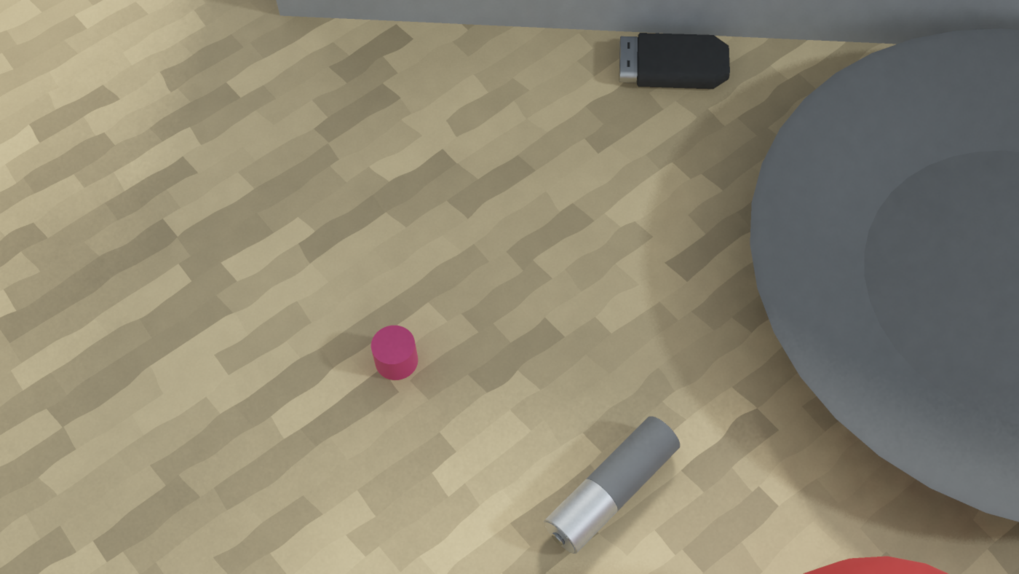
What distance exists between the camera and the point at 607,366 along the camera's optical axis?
0.428 metres

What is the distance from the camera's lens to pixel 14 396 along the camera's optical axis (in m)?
0.428

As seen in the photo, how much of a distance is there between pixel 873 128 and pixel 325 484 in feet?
0.778

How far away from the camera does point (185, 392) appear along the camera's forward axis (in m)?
0.427

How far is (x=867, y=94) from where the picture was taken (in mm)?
463

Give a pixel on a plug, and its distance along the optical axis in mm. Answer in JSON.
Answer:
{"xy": [674, 60], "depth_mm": 486}

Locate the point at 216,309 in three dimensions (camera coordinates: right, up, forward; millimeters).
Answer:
(-105, -8, 443)

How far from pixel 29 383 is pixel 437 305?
0.471ft

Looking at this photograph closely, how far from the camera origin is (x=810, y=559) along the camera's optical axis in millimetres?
392

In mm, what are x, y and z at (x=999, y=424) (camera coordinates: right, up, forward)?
(161, -45, 409)

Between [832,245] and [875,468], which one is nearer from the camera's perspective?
[875,468]

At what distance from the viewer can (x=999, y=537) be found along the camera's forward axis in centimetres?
39.4

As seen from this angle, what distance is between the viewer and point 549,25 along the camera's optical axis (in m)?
0.506

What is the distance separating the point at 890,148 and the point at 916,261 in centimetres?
4.7

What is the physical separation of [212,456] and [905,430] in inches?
8.92

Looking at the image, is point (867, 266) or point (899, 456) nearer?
point (899, 456)

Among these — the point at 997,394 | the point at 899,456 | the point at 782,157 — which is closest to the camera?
the point at 899,456

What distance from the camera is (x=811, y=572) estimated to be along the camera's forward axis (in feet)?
1.103
